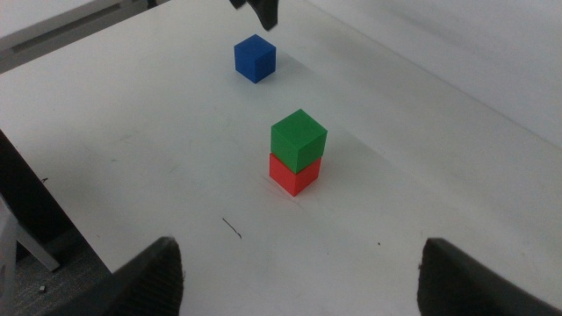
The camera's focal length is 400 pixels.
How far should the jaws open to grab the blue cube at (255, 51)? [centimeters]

Around 7.8 centimeters

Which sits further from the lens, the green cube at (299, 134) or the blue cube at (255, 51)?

The blue cube

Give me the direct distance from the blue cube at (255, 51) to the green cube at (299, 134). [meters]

Around 0.236 meters

